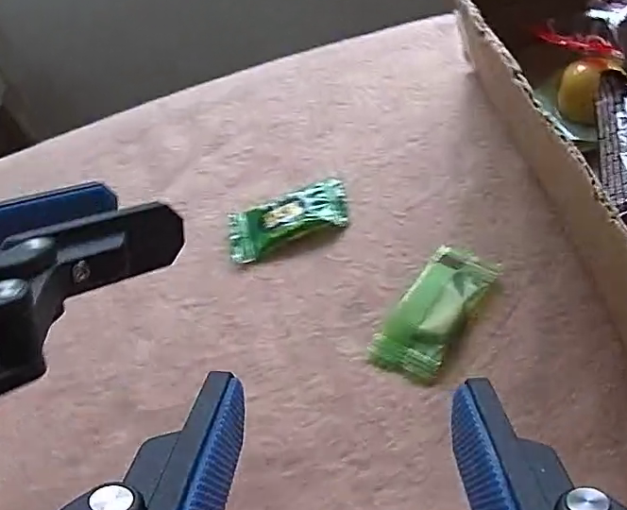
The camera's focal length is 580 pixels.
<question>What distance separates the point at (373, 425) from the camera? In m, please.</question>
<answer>0.170</answer>
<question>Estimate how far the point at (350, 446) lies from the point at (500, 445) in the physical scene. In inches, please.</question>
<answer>3.2</answer>
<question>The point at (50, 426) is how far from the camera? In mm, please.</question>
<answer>207</answer>
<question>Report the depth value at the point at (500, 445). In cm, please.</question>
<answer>9.3</answer>
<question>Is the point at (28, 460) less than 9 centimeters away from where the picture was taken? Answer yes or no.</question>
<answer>No.</answer>
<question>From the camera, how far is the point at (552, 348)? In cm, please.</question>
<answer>16.5</answer>
